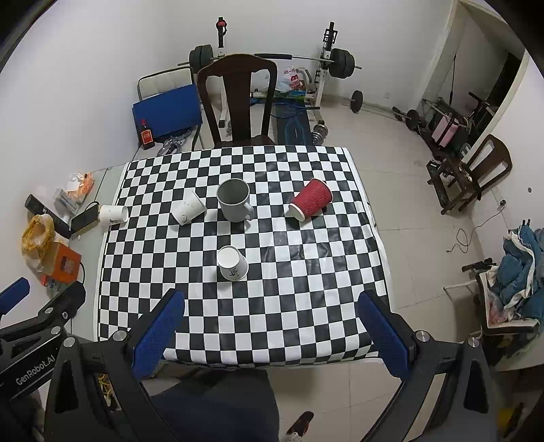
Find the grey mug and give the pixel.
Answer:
(235, 200)

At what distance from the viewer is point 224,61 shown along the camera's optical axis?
0.746 metres

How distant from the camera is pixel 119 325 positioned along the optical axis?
0.412m

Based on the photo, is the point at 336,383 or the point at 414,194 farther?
the point at 414,194

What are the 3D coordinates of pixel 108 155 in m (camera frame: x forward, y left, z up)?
(0.790, 0.836, 0.383)

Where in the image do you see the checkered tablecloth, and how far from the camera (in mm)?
[306,306], 471 mm

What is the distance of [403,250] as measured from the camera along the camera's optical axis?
1277mm

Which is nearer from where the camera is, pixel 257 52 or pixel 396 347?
pixel 396 347

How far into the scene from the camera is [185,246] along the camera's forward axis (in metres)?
0.524

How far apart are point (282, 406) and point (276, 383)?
6.30 inches

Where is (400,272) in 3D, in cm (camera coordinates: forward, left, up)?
(120.2, -88.0, -28.9)

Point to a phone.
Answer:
(83, 219)

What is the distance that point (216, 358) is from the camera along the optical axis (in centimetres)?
40.6

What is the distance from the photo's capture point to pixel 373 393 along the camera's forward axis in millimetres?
850

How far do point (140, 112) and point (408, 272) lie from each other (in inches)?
80.54

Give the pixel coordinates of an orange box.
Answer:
(64, 264)

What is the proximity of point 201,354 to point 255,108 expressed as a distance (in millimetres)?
2207

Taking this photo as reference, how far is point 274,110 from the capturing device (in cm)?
168.1

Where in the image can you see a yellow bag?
[35,241]

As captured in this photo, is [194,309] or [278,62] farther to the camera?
[278,62]

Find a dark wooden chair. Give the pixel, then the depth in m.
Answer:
[238, 98], 0.926 m

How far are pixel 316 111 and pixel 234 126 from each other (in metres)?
1.256

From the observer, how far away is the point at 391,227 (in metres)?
1.355
